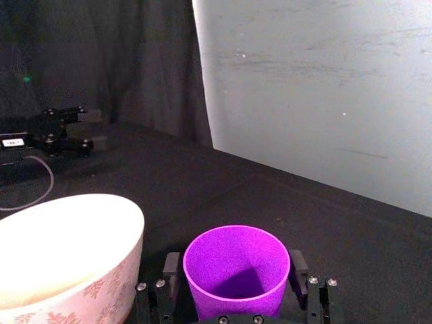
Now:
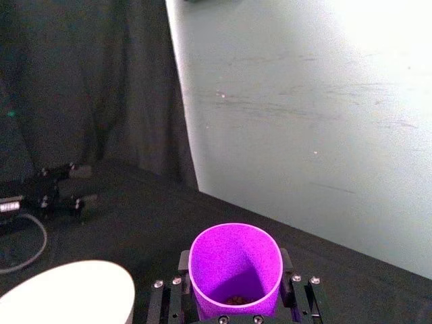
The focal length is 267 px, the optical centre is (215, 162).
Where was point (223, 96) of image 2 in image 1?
[243, 55]
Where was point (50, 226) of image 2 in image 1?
[59, 177]
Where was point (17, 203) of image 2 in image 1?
[21, 140]
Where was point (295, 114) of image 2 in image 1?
[324, 71]
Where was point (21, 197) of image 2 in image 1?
[25, 133]
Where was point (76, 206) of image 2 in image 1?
[84, 145]
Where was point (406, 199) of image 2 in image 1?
out of view
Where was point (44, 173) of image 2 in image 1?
[51, 113]
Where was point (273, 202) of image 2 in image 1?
[294, 171]
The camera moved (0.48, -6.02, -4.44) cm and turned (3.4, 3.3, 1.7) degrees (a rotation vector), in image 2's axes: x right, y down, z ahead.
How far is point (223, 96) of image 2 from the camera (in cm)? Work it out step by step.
Match in image 1: (243, 55)
Lens distortion: small
Without the rotation = (243, 55) rotated by (-3.4, -3.3, -1.7) degrees = (224, 73)
Parallax in y = 73 − 96 = -23 px
Pixels from centre = 73 − 162 = -89 px
Depth = (focal length × move down − pixels from centre × move ahead) / parallax = (267 × (-6.02) − (-89) × (-4.44)) / (-23) = (-1607.34 − 395.16) / (-23) = -2002.5 / (-23) = 87.1 cm
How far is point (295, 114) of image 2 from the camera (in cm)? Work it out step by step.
Match in image 1: (324, 71)
Lens distortion: small
Without the rotation = (324, 71) rotated by (-3.4, -3.3, -1.7) degrees = (302, 87)
Parallax in y = 87 − 114 = -27 px
Pixels from centre = 87 − 162 = -75 px
Depth = (focal length × move down − pixels from centre × move ahead) / parallax = (267 × (-6.02) − (-75) × (-4.44)) / (-27) = (-1607.34 − 333) / (-27) = -1940.34 / (-27) = 71.9 cm
